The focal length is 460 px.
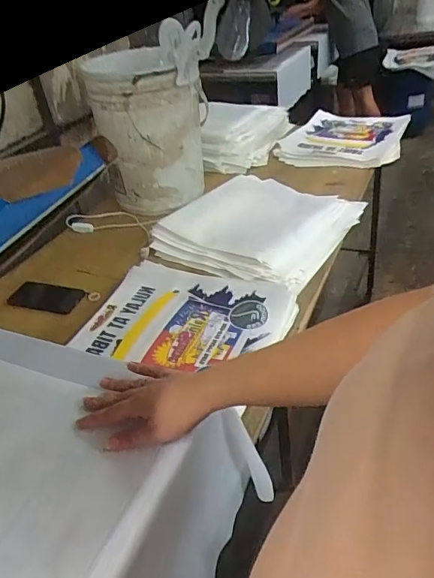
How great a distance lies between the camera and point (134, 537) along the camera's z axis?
436 millimetres

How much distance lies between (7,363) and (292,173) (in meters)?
1.14

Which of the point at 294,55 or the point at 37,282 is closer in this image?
the point at 37,282

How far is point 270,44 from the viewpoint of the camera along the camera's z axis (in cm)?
183.0

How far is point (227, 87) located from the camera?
6.323 ft

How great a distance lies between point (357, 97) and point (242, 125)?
134.8 centimetres

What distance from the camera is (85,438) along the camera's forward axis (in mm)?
516

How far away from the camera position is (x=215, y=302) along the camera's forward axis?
90.5 cm

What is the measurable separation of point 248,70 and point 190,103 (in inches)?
34.17

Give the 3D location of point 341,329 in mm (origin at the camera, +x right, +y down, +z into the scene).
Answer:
(107, 35, 399)

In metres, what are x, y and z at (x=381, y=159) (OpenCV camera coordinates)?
(0.508, -0.399, 1.422)

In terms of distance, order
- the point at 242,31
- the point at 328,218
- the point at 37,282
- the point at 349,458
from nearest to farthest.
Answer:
the point at 349,458
the point at 242,31
the point at 37,282
the point at 328,218

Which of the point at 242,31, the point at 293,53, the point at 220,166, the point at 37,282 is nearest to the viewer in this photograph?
the point at 242,31

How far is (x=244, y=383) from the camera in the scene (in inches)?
16.80

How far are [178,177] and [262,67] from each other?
0.93m

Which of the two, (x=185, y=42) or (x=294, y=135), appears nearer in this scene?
(x=185, y=42)

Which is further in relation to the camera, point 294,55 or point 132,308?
point 294,55

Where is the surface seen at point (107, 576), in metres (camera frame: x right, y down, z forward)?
(-0.097, 0.254, 0.409)

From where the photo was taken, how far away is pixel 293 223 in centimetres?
111.9

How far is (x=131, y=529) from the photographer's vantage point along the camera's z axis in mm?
437

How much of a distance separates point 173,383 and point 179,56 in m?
0.80

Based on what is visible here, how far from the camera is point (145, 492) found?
45.7cm

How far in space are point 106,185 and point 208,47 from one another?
43.3 centimetres
